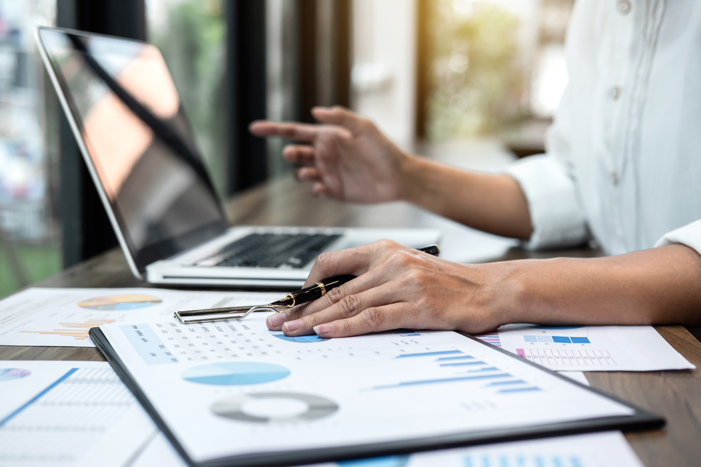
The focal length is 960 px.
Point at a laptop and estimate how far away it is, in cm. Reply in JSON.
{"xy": [171, 175], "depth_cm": 89.3}
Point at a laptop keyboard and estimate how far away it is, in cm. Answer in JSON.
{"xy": [271, 250], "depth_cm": 86.0}
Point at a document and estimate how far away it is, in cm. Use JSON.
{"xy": [336, 385], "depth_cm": 56.1}
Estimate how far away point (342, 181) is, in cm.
104.0
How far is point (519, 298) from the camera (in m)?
0.671
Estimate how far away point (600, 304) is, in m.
0.683
